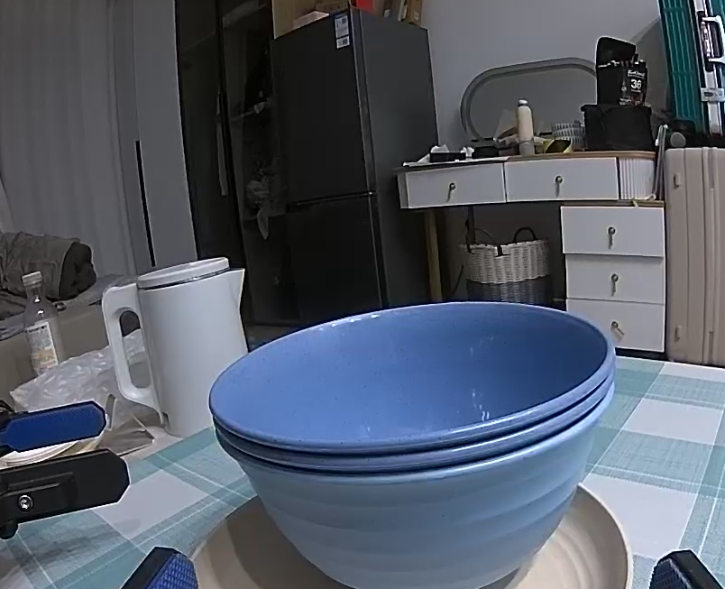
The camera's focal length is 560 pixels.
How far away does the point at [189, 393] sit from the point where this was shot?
~30.3in.
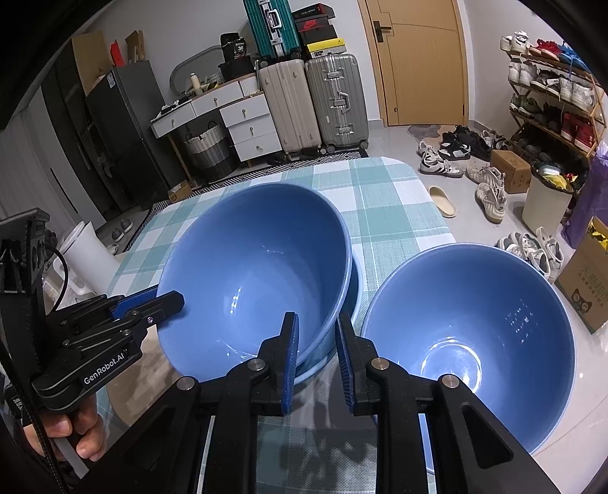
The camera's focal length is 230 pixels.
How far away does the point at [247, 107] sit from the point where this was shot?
~58.1in.
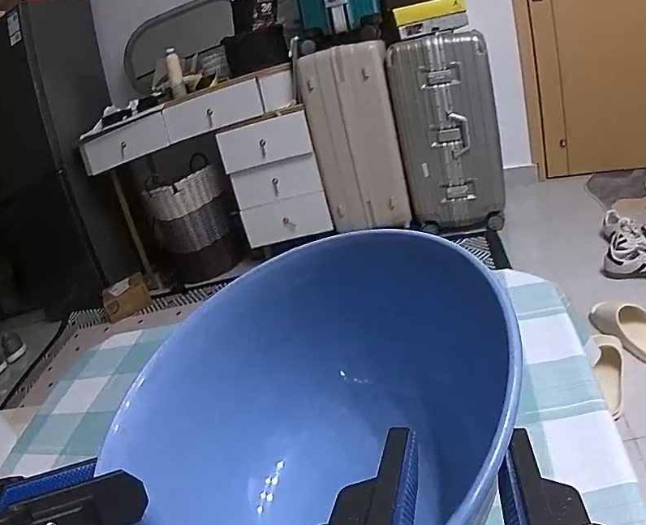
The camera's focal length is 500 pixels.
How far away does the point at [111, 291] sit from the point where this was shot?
~89.6in.
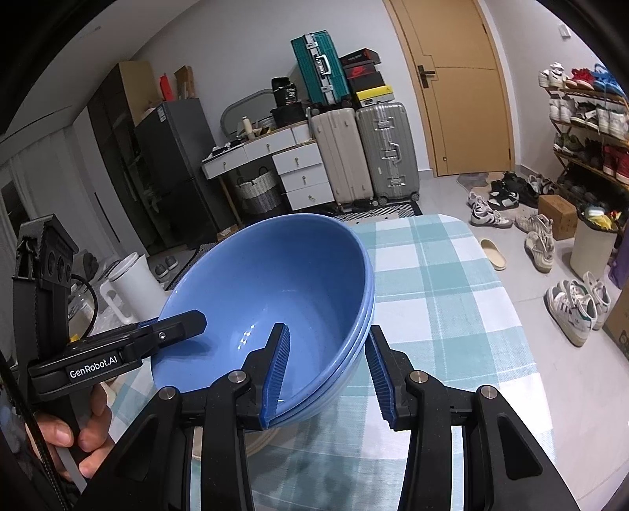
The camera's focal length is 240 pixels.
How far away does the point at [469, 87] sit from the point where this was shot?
~59.6in.
